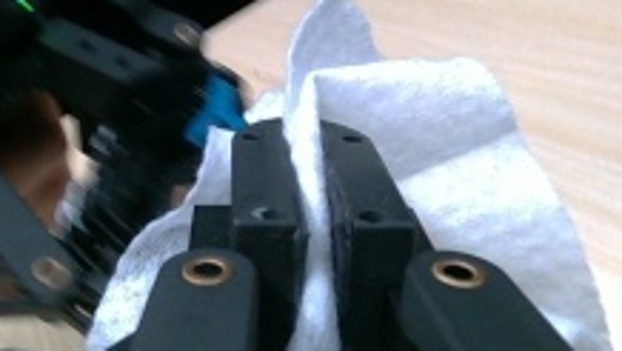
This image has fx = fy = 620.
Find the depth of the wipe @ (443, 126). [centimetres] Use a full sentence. From where the picture was taken, the wipe @ (443, 126) is about 12.4 cm away.
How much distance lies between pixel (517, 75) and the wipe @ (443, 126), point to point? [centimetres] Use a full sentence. In the real scene, pixel (517, 75) and the wipe @ (443, 126) are separated by 23.9 cm, point to point.
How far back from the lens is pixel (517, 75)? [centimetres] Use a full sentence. From the viewpoint of this photo, pixel (517, 75) is 34.3 cm away.
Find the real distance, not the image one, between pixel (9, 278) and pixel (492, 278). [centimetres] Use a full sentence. A straight line from pixel (9, 278) to pixel (492, 278) would be 9.0 cm long.
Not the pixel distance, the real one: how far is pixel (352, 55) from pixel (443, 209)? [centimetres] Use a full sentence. Pixel (443, 209) lies at a distance from pixel (352, 55) of about 5.3 cm.
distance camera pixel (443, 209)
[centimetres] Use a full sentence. The distance from the camera to pixel (443, 209) is 11.1 cm.
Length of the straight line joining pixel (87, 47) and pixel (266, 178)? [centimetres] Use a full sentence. The distance from pixel (87, 47) to pixel (266, 178) is 8.4 cm.
